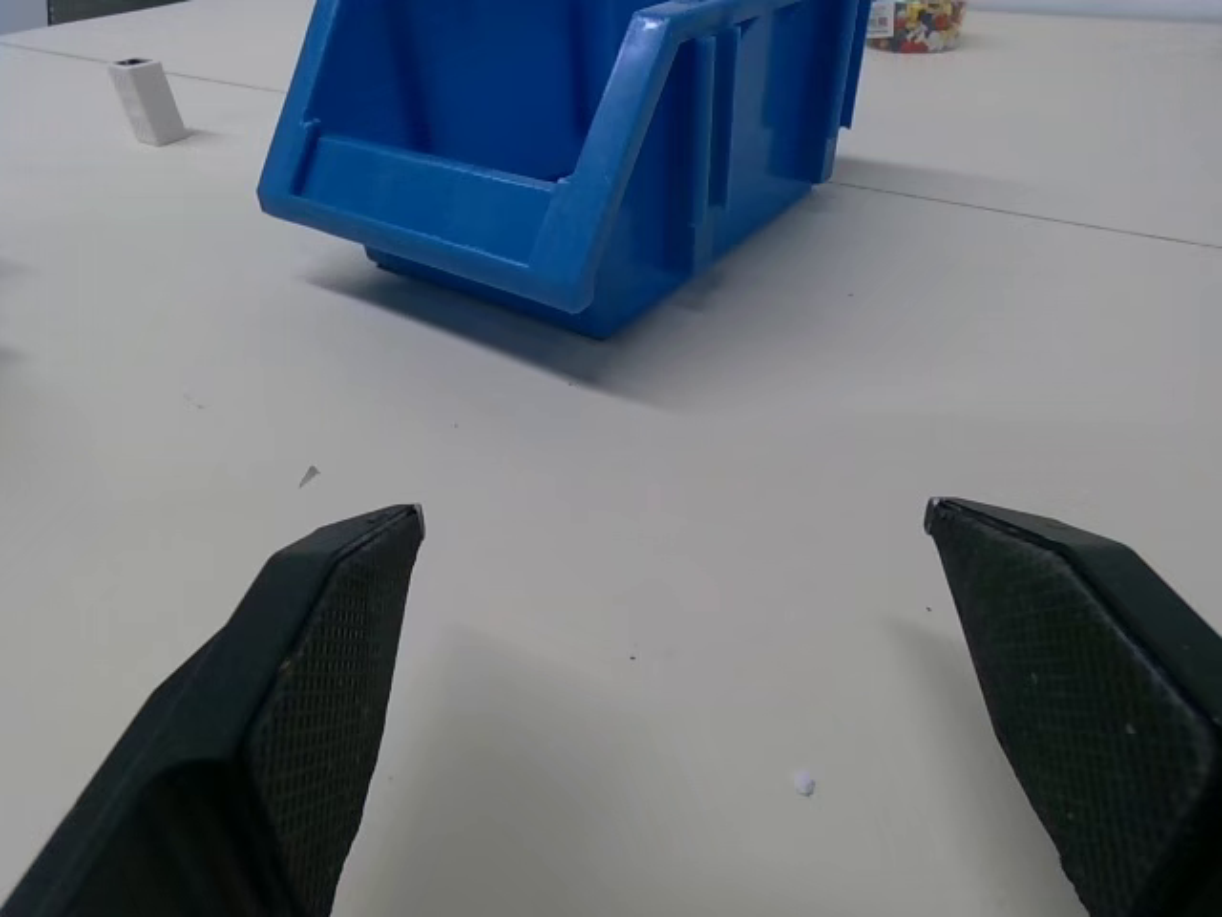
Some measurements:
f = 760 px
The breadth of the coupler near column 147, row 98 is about 2.3 centimeters.
